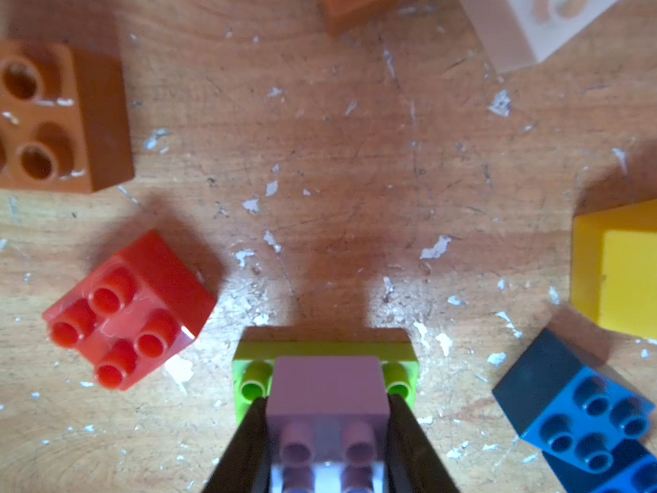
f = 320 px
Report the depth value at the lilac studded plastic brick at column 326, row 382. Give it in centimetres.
roughly 9.1cm
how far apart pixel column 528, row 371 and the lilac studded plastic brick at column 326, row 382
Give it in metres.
roughly 0.078m
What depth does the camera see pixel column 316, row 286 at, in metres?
roughly 0.110m
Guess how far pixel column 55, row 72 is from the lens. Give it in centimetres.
roughly 6.8cm
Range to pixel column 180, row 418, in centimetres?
roughly 12.9cm
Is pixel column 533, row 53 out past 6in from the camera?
no
